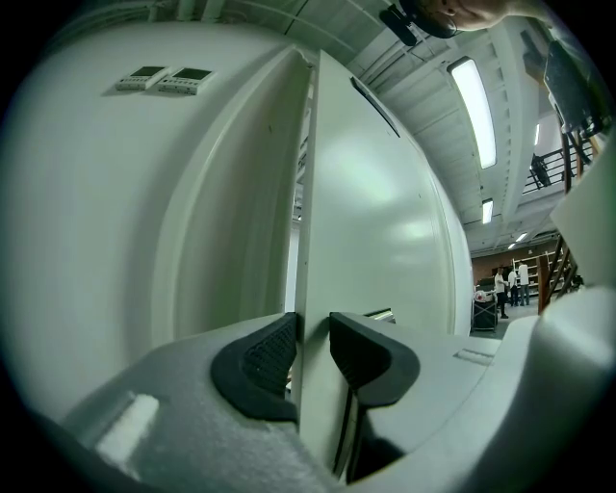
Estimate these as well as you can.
Prompt: In this image, is the white door at x=375, y=212 over 400mm away from the camera? Return a boolean.
Response: False

Prompt: How much distance separates the camera from pixel x=318, y=261?
Response: 118mm

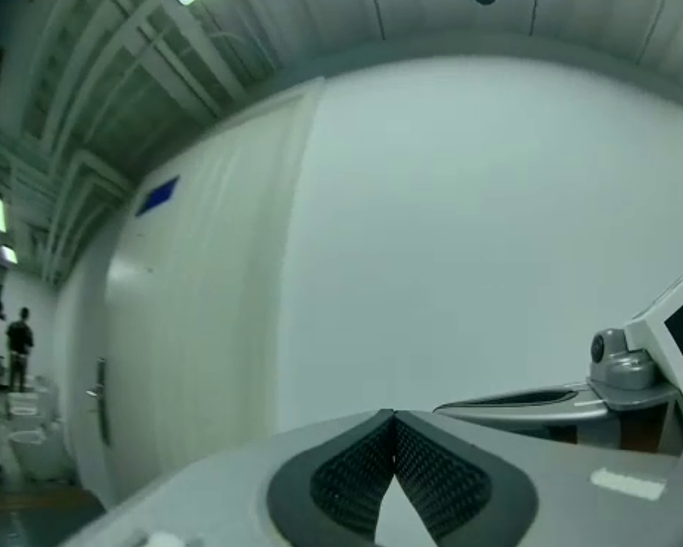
Prompt: In this image, is pixel x=438, y=368 over 600mm away from the camera? Return a boolean.
Response: False

Prompt: How much distance separates the camera from pixel x=456, y=128?
Response: 396mm

